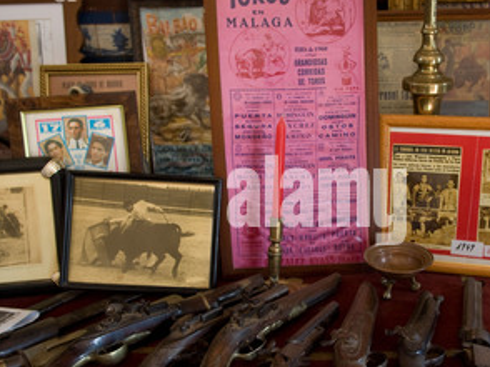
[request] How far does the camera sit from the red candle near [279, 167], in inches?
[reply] 51.9
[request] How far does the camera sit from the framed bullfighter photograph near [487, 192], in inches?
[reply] 53.9
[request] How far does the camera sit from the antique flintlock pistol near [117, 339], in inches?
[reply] 46.8
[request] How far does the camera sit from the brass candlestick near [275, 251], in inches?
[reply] 52.8
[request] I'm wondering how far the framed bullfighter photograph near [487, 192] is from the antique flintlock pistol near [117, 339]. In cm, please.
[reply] 59.4
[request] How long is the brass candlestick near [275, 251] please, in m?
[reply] 0.098
